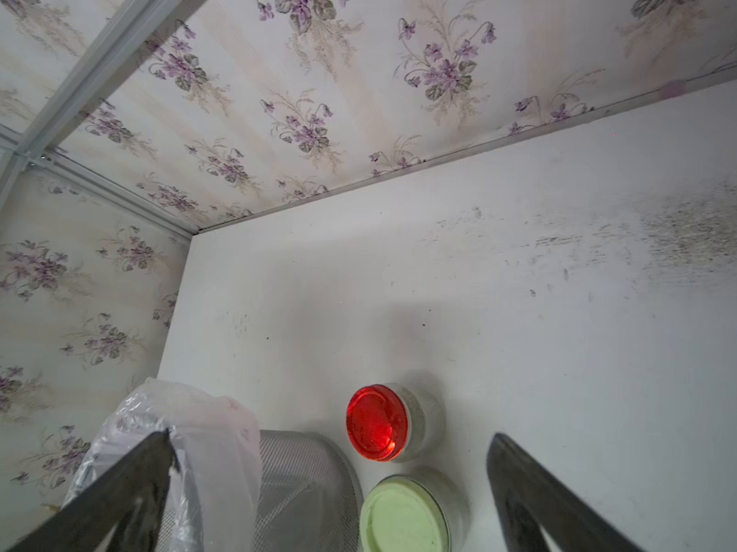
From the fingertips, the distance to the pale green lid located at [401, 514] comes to 27 cm.
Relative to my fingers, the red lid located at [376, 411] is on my right.
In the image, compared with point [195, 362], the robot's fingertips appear lower.
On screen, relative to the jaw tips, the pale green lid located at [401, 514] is lower.
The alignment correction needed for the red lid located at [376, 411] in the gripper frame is 5 cm to the right and 16 cm down.
